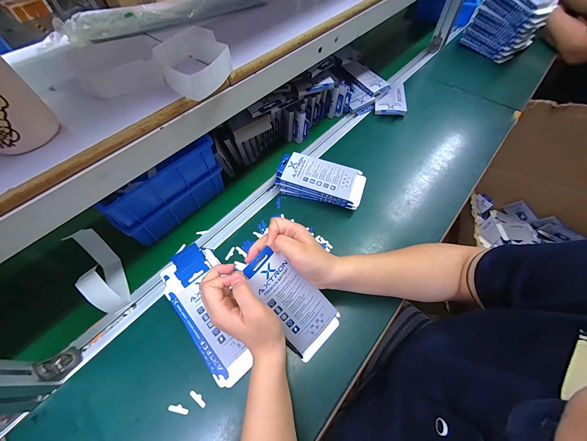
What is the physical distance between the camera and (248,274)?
0.308m

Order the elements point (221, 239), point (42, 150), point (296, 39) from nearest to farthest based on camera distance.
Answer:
point (42, 150) → point (296, 39) → point (221, 239)

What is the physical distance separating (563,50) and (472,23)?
0.292 meters

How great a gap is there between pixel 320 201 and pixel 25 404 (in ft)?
1.653

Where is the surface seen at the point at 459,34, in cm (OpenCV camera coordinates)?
(55.2, -61.7, 82.4)

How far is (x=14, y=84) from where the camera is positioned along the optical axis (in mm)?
223

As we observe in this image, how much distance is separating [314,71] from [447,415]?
529 millimetres

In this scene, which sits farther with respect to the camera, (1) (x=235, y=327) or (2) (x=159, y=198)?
(2) (x=159, y=198)

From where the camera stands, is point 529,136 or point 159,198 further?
point 529,136

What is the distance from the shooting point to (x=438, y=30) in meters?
0.780

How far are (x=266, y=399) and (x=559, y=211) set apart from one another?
1.285m

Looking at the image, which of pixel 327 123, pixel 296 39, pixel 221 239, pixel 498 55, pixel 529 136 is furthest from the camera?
pixel 529 136

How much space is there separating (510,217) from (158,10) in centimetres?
131.8

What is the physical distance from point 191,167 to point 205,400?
0.345 metres

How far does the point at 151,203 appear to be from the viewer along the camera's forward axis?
398 mm

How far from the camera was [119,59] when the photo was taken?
287 mm

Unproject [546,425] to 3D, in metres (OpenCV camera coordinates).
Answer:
(0.138, 0.112, 0.135)

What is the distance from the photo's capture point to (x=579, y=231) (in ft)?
3.092

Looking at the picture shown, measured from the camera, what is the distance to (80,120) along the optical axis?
0.280 m

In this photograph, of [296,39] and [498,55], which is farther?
[498,55]

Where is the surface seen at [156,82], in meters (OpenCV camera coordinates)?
(-0.167, -0.168, 0.303)

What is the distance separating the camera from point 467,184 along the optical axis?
0.522m

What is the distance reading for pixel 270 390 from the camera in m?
0.274
